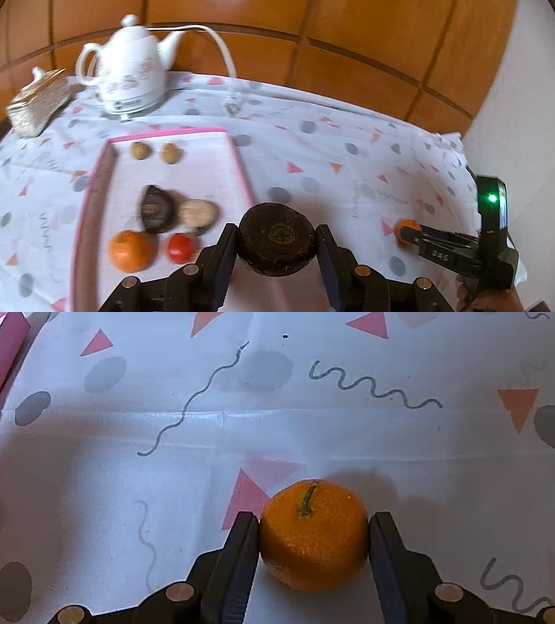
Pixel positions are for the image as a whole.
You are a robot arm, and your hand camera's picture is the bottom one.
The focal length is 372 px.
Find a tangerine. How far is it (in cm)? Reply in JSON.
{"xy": [312, 545], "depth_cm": 10.9}
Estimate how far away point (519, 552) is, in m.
0.12
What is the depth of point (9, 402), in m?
0.20
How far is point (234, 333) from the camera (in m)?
0.21
